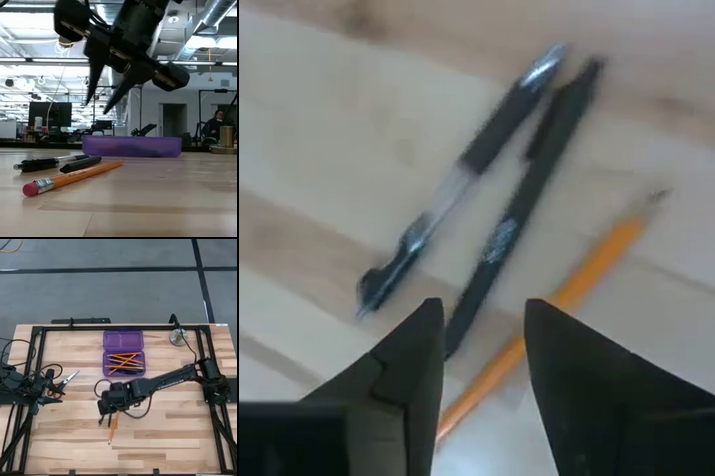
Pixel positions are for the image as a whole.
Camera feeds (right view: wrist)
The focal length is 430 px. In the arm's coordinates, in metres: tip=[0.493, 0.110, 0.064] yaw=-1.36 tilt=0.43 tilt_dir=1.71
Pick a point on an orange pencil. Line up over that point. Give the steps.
Orange pencil: pixel (582, 283)
Spot straight below the gripper: (544, 234)
Offset right in the picture ≈ 0.017 m
Offset up in the picture ≈ -0.017 m
Picture right, in the arm's axes = (cos(yaw), sin(yaw)) = (cos(-1.36), sin(-1.36)) = (0.209, -0.978)
Picture up, in the arm's axes = (-sin(yaw), cos(yaw)) = (0.978, 0.209)
Move = offset right * picture right + offset up * picture up = 0.017 * (0.209, -0.978) + (-0.017) * (0.978, 0.209) = (-0.013, -0.020) m
Goal = tip + move = (0.493, 0.110) + (-0.013, -0.020) = (0.480, 0.090) m
Distance to move = sqrt((-0.013)^2 + (-0.020)^2) = 0.024 m
Already lined up (within 0.02 m)? 0.024 >= 0.02, so no
